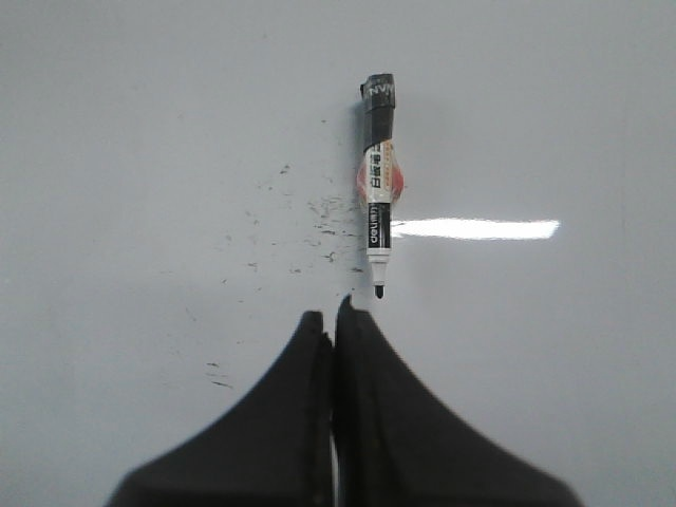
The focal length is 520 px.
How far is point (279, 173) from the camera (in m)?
0.34
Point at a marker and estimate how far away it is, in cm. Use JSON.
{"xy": [378, 179], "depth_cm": 31.7}
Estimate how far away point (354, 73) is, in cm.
34.7
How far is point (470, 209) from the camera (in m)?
0.34
